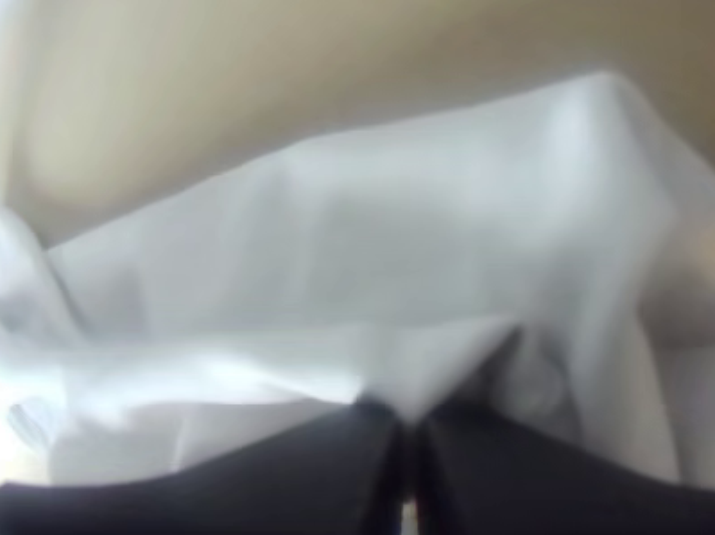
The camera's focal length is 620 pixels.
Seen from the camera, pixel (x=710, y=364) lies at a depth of 10 cm.
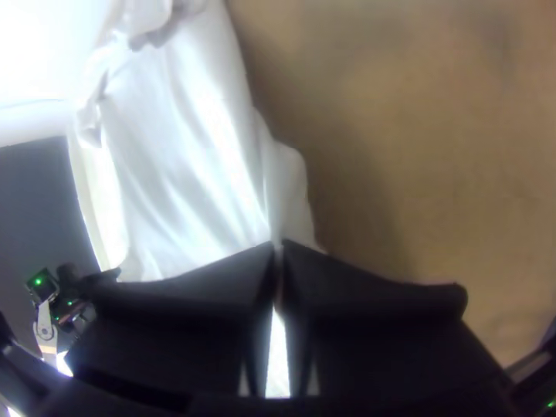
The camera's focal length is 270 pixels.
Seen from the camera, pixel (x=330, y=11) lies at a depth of 12 cm.
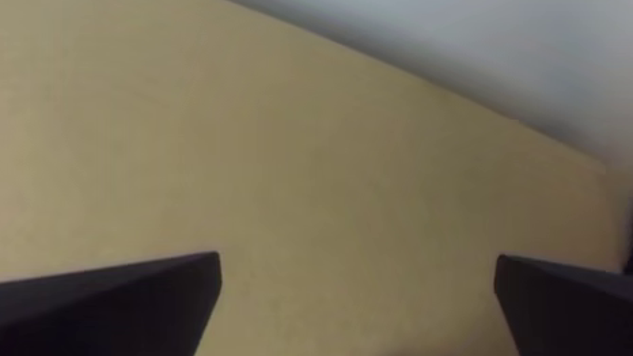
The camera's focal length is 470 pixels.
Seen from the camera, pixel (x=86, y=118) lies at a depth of 27 cm.
